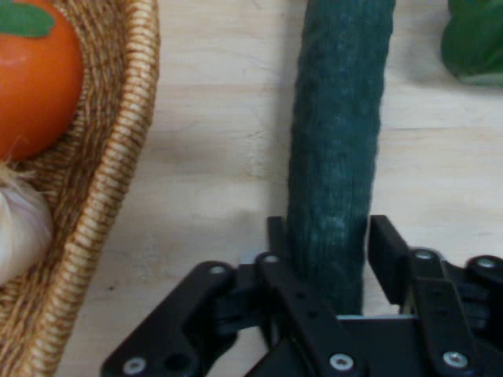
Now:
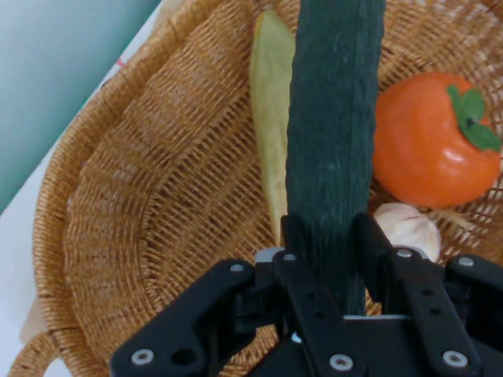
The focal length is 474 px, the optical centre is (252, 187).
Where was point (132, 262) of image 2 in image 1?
out of view
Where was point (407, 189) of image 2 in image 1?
out of view
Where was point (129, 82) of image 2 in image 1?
out of view
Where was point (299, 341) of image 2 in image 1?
on the gripper
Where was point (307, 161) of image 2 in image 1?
moved
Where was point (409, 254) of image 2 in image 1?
on the gripper
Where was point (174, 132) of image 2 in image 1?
out of view
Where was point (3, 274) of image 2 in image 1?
out of view
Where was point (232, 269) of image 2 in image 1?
on the gripper
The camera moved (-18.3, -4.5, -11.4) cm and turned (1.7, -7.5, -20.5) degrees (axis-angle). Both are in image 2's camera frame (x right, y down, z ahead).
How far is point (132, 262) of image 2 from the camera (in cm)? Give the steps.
In image 1: out of view, so can't triangulate
Estimated depth ≈ 34.1 cm
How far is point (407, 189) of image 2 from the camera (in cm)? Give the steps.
In image 1: out of view, so can't triangulate
Estimated depth ≈ 29.6 cm
